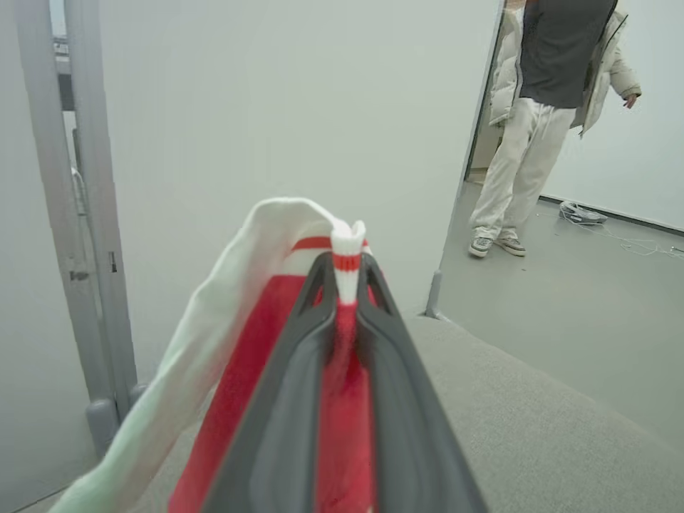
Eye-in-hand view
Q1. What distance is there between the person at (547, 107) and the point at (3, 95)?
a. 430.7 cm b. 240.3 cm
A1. b. 240.3 cm

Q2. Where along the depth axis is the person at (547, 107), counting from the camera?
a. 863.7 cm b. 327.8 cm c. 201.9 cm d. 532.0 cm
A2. c. 201.9 cm

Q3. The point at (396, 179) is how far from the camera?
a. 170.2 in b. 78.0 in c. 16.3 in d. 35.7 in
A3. d. 35.7 in

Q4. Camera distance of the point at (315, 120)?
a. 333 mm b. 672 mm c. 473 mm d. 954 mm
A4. b. 672 mm

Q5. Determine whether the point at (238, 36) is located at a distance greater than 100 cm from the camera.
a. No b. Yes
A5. a. No

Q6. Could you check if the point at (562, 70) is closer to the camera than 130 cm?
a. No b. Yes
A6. a. No

